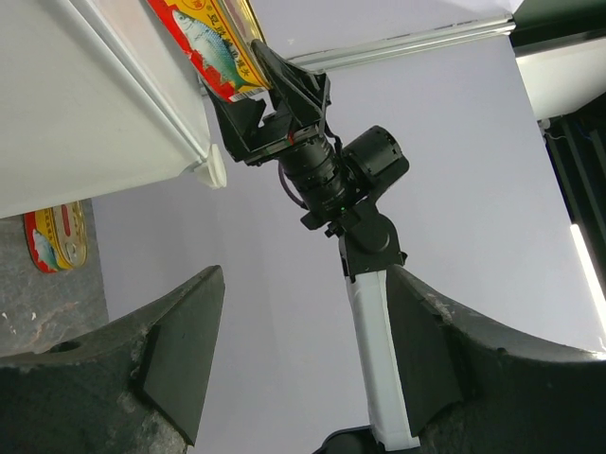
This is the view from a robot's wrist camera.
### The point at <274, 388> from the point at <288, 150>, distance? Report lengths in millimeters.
507

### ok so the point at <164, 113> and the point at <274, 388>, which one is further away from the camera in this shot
point at <274, 388>

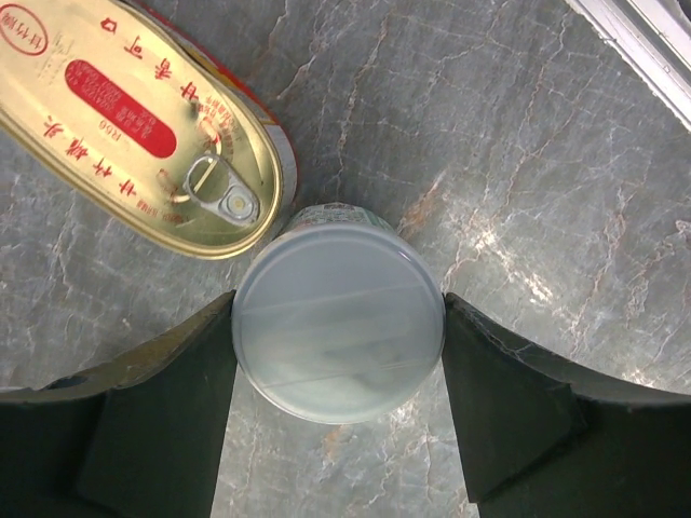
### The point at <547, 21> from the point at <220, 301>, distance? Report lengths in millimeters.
175

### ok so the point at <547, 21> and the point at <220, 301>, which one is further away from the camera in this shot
point at <547, 21>

